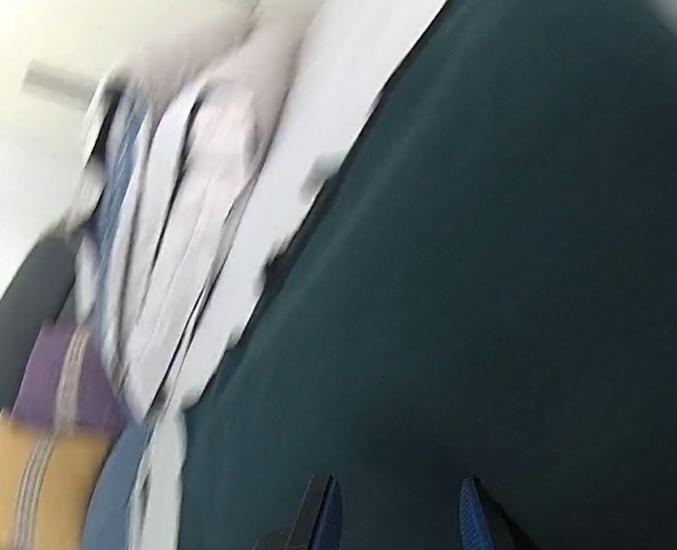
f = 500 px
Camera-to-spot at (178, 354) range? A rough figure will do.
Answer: 85 centimeters
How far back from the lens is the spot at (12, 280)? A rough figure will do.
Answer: 172 centimeters
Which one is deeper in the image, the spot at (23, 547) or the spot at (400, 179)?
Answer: the spot at (23, 547)
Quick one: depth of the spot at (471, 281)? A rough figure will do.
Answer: 15 centimeters
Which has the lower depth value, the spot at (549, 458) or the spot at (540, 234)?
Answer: the spot at (549, 458)
